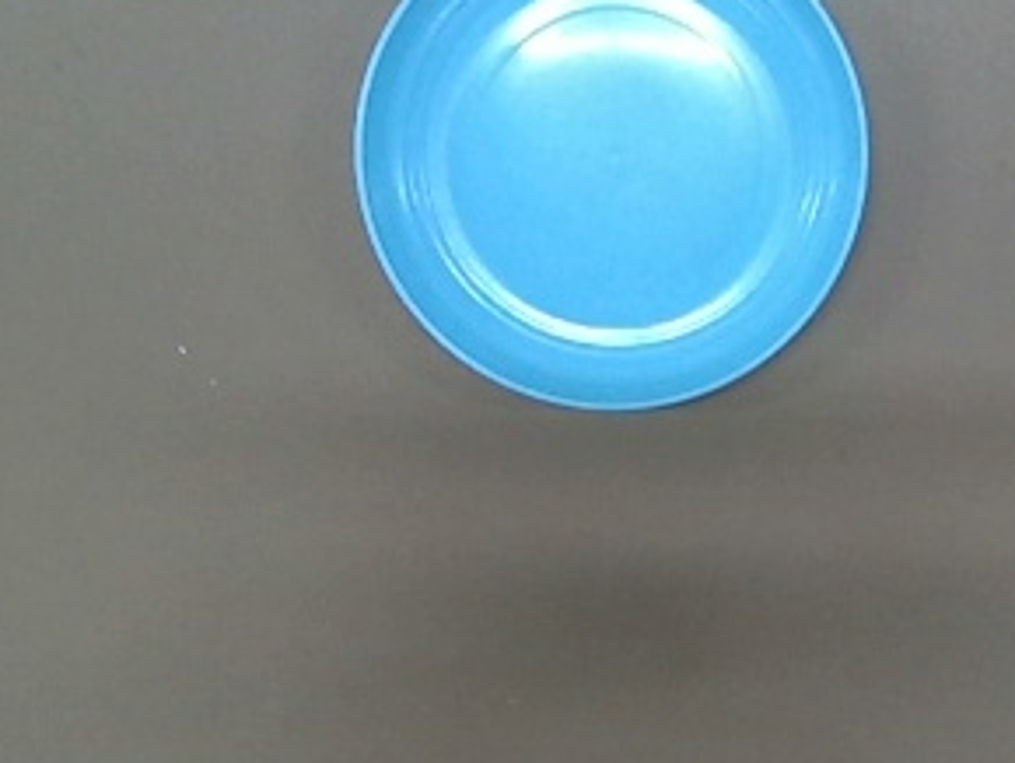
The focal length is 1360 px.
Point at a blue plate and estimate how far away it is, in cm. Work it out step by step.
Pixel: (610, 113)
Opposite edges: (358, 152), (866, 152)
Apparent size = 866 - 358 = 508 px
Actual size ≈ 19.6 cm
Depth = focal length × actual size / apparent size = 1360 × 19.6 / 508 = 52.5 cm
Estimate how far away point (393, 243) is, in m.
0.531
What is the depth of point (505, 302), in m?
0.545
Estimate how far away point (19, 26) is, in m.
0.544
